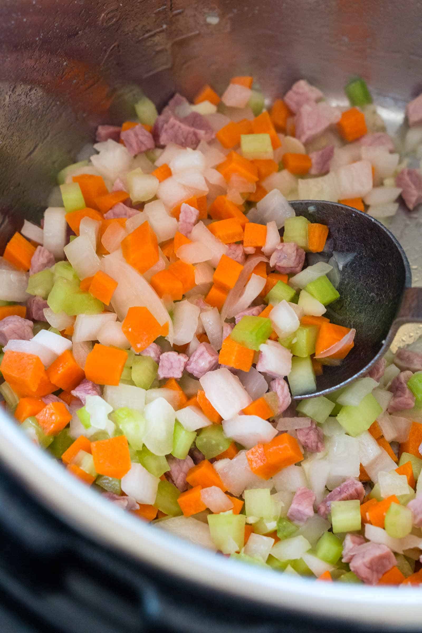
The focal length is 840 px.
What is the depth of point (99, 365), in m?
0.228
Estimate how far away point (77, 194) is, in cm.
25.6
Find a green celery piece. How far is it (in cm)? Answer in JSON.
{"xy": [359, 415], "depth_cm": 23.5}
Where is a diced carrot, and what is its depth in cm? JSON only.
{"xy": [141, 248], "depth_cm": 23.6}
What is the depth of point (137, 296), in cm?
23.5
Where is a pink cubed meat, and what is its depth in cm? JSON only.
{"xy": [341, 495], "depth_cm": 22.5}
